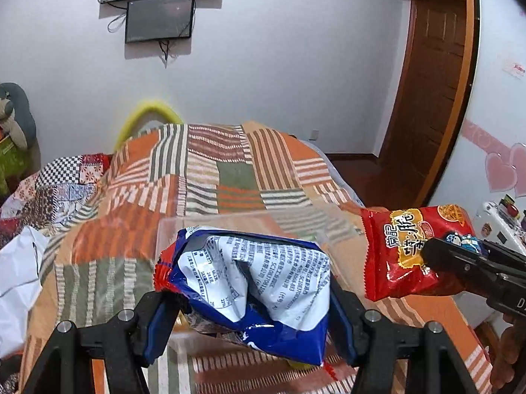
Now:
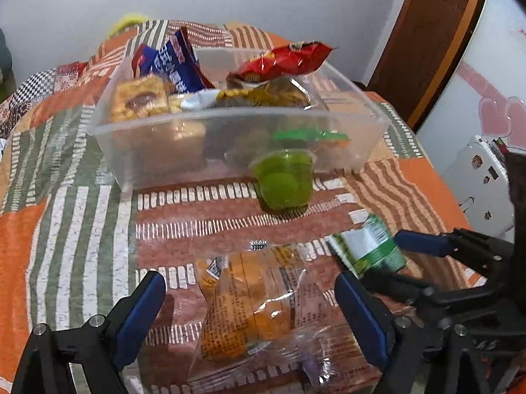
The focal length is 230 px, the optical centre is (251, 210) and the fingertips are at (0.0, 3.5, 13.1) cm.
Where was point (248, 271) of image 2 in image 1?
out of view
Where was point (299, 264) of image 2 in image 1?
out of view
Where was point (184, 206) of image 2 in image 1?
[229, 370]
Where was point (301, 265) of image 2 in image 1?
out of view
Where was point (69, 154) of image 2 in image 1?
[119, 306]
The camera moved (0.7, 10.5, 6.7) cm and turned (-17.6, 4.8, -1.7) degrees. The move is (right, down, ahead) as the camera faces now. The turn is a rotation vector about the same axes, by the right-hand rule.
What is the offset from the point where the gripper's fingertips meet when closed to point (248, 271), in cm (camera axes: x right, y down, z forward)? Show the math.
Same point in image 1: out of view, so can't triangulate
Depth by eye ≈ 10.8 cm
Right of the camera = (x − centre x) × depth ÷ focal length = (248 − 251) × 10.8 ÷ 230 = -0.1 cm
Down from the camera = (y − centre y) × depth ÷ focal length = (271 − 210) × 10.8 ÷ 230 = 2.9 cm
From the fingertips = (right, down, depth) − fingertips = (-0.1, 2.9, 10.8) − (0.0, 3.5, 13.1) = (-0.1, -0.6, -2.3) cm
Would the fingertips close on that exact spot? maybe
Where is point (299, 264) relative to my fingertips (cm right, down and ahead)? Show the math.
Same point in image 1: out of view, so can't triangulate
Depth by eye ≈ 11.2 cm
Right of the camera = (x − centre x) × depth ÷ focal length = (299 − 251) × 11.2 ÷ 230 = 2.3 cm
Down from the camera = (y − centre y) × depth ÷ focal length = (264 − 210) × 11.2 ÷ 230 = 2.6 cm
From the fingertips = (right, down, depth) − fingertips = (2.3, 2.6, 11.2) − (0.0, 3.5, 13.1) = (2.3, -0.9, -1.9) cm
Would the fingertips close on that exact spot? maybe
